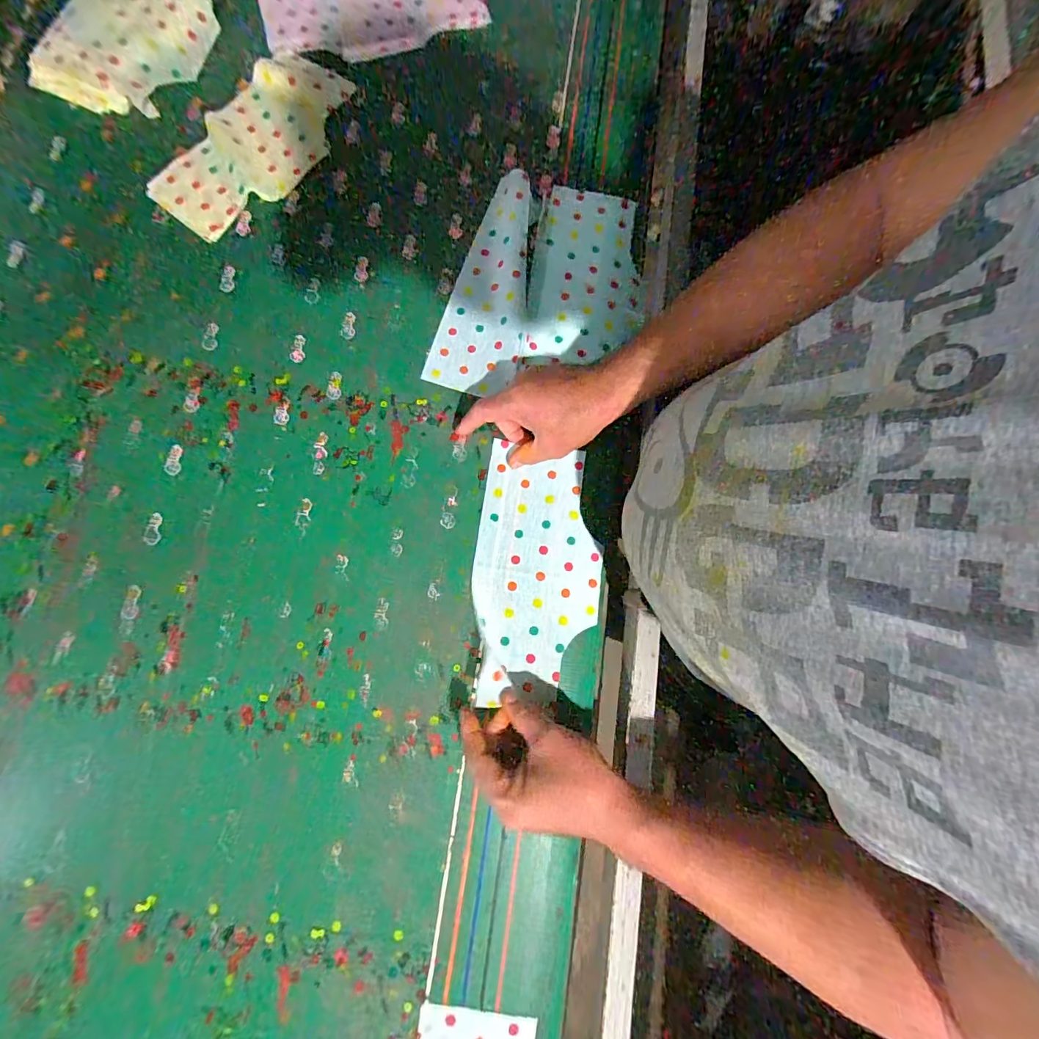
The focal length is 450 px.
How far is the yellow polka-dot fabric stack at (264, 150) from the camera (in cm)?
55.5
